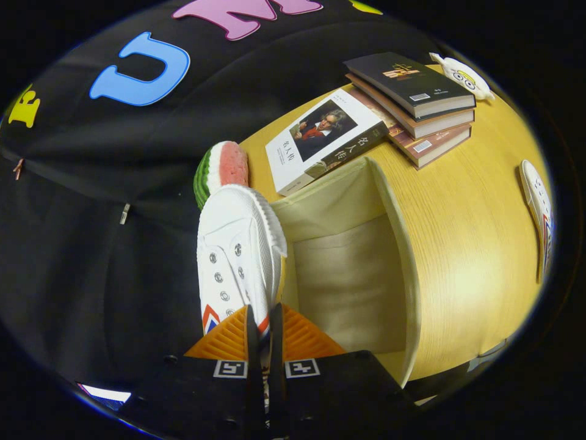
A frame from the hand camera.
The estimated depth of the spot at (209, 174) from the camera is 448 millimeters.
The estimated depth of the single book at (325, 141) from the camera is 360 millimeters.
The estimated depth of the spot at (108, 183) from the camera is 624 millimeters.
